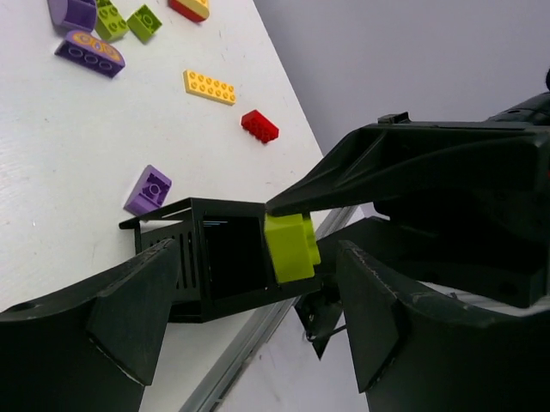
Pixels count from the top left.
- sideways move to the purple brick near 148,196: left: 13.6 cm
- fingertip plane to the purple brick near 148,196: 17.7 cm
